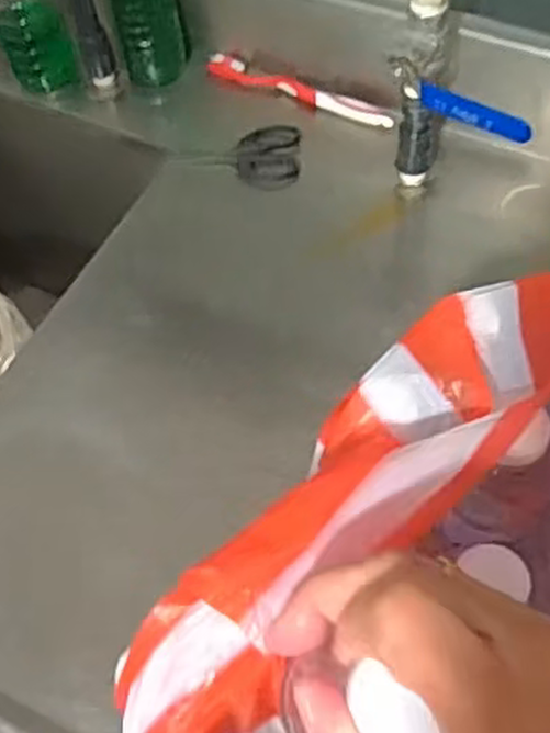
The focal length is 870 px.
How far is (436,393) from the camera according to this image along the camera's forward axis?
0.39 metres

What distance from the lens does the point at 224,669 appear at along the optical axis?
29.2 cm

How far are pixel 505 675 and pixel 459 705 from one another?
0.01 m

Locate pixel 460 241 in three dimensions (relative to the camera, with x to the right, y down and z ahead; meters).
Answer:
(0.157, -0.105, 0.739)

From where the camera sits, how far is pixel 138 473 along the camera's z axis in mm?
610

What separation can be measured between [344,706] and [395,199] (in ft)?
1.82

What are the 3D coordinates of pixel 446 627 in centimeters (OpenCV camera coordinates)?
(4.3, 6.6, 21.9)

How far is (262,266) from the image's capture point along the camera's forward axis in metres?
0.69

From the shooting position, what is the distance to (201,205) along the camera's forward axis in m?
0.70

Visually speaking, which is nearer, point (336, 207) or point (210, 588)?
point (210, 588)

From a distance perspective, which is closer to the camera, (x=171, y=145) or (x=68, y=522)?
(x=68, y=522)

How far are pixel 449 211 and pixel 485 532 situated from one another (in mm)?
387

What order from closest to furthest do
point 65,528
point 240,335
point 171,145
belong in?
1. point 65,528
2. point 240,335
3. point 171,145

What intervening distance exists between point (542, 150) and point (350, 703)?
0.58 meters

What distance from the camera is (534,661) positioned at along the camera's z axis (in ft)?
0.73

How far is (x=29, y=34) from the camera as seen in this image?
79.7cm

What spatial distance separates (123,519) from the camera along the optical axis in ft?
1.95

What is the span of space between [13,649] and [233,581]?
0.31m

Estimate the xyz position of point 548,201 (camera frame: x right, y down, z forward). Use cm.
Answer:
(21.8, -13.2, 69.6)

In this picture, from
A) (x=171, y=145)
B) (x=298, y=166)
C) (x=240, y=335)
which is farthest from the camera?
(x=171, y=145)

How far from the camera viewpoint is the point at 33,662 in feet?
1.76

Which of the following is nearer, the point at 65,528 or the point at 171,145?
the point at 65,528

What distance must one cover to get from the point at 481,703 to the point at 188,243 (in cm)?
51.8
